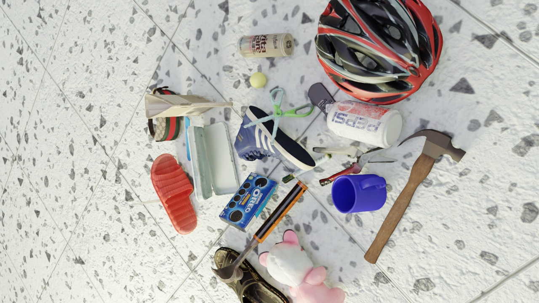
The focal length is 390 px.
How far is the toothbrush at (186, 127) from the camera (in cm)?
109.6
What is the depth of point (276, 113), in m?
0.89
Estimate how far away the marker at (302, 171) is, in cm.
93.2
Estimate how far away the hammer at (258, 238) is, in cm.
93.9
